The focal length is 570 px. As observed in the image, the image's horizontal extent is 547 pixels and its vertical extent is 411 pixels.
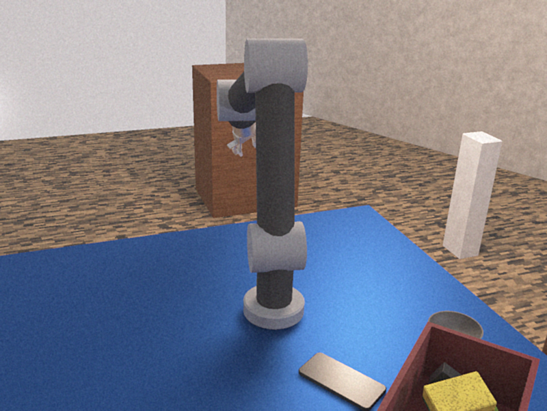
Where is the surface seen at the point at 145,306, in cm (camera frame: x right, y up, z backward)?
(-29.2, -23.1, -130.8)

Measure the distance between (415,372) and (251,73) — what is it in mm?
635

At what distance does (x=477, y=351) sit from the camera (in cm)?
104.5

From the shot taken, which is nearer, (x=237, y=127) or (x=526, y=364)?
(x=526, y=364)

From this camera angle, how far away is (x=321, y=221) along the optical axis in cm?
172.4

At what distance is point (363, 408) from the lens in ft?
3.40

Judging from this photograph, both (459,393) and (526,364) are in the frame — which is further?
(526,364)

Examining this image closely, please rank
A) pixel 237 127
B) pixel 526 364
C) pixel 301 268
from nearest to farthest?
pixel 526 364, pixel 301 268, pixel 237 127

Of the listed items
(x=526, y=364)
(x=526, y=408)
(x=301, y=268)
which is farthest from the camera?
(x=301, y=268)

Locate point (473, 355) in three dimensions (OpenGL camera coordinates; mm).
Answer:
(368, -277, -1053)

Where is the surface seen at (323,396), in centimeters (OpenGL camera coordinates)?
(9.4, -35.6, -106.9)

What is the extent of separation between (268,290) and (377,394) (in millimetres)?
315

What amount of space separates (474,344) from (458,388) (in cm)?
14.0

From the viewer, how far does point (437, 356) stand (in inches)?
43.08

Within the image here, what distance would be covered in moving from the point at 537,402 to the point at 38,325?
3.349ft

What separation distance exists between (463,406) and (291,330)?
0.43 metres

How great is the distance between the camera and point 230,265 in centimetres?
148.0

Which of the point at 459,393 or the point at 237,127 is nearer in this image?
the point at 459,393

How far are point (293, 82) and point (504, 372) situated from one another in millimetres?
669

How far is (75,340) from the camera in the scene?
1.19m

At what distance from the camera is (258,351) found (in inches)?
46.37

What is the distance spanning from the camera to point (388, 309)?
1327mm

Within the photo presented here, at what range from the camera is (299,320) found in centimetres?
127.6
